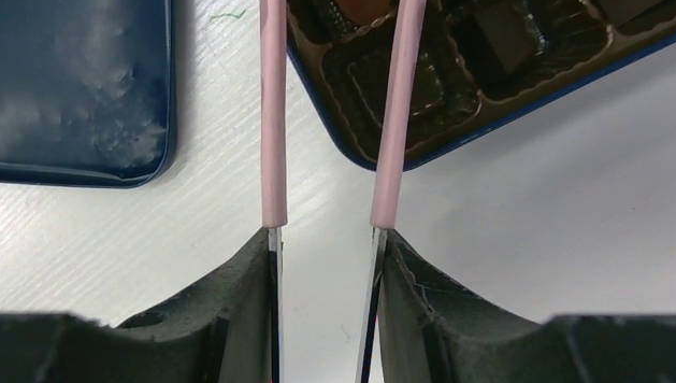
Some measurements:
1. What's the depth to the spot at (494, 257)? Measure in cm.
The camera is 21.5 cm from the spot at (494, 257).
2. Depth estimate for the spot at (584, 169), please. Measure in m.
Estimated at 0.200 m.
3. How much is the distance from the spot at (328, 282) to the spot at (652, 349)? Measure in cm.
About 20.0 cm.
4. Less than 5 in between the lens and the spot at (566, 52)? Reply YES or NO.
NO
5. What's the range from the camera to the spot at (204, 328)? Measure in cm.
Maybe 6.7 cm.
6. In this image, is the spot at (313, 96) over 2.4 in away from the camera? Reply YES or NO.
YES
